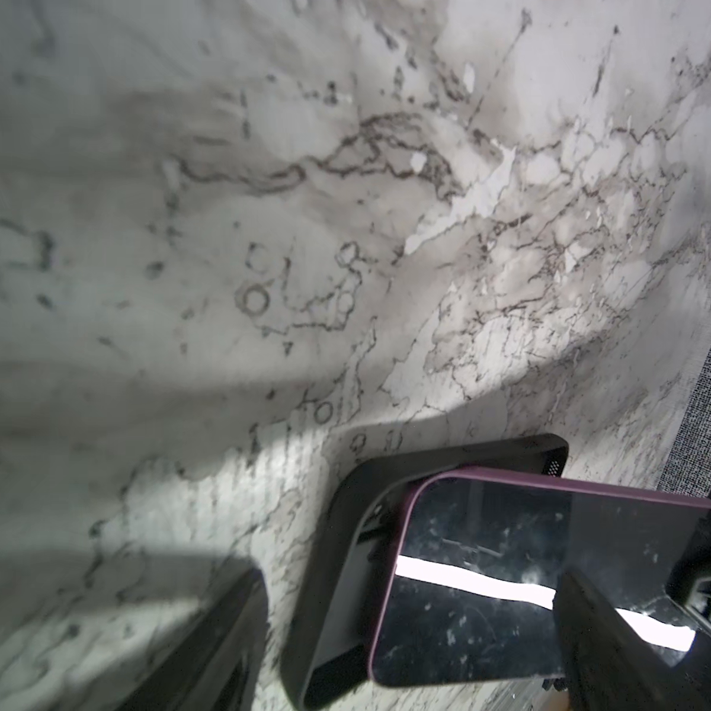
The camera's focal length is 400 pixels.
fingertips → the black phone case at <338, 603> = 1.2 inches
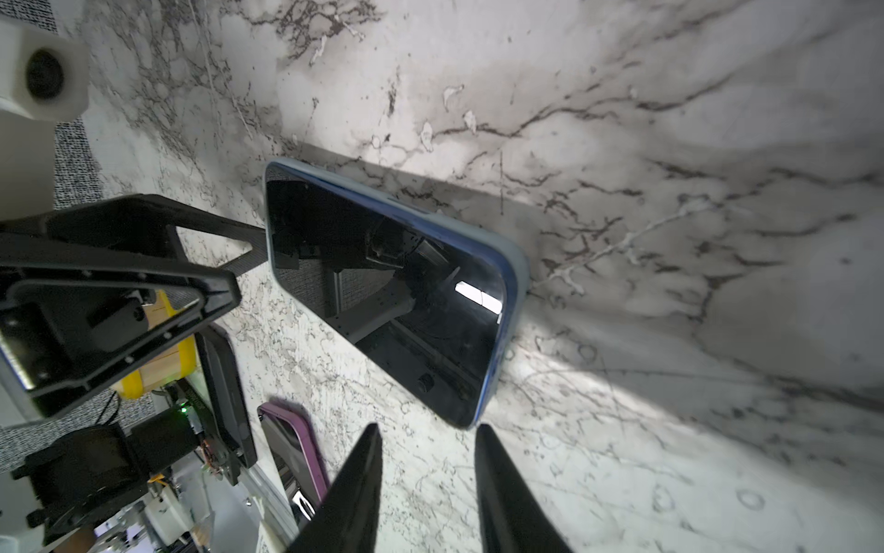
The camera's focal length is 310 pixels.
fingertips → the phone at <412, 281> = 2.0 inches
